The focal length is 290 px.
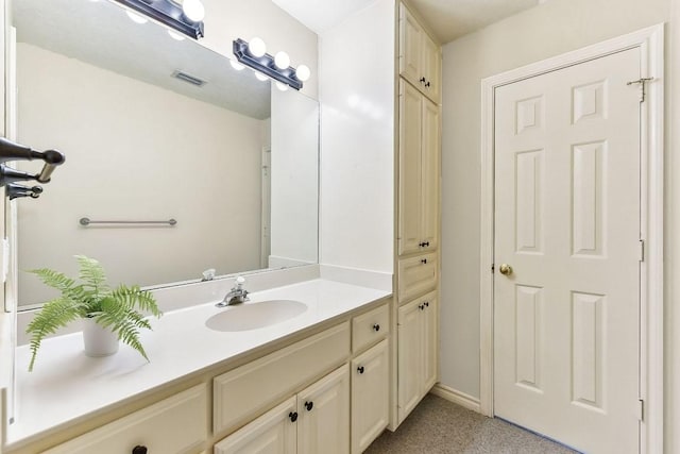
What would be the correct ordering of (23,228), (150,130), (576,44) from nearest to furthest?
1. (23,228)
2. (150,130)
3. (576,44)

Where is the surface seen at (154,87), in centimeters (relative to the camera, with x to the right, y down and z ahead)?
(-77, -58, 123)

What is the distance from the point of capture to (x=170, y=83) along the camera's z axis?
50.4 inches

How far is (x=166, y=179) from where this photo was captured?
49.9 inches

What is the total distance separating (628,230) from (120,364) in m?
2.05

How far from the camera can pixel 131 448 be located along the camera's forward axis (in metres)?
0.66

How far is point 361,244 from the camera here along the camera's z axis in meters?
1.66

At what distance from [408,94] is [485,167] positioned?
2.14 feet

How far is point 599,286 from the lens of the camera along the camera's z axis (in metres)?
1.46

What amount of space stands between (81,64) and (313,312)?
4.08 ft

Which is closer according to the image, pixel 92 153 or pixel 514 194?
pixel 92 153

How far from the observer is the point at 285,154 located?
175cm

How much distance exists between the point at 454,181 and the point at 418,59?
0.77 meters

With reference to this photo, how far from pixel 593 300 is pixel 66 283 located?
2.13 metres

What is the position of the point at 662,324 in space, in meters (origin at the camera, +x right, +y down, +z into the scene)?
(1.43, 0.43, 1.31)

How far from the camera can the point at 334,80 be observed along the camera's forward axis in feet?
5.90

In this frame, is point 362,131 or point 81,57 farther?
point 362,131

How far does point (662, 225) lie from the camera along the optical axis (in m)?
1.30

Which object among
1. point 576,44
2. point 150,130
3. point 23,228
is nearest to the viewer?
point 23,228

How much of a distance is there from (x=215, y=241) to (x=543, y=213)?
173 centimetres

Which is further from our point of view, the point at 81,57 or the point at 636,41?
the point at 636,41

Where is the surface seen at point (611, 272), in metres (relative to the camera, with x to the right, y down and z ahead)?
(1.32, 0.22, 1.43)

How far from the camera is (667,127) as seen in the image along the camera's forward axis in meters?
1.29
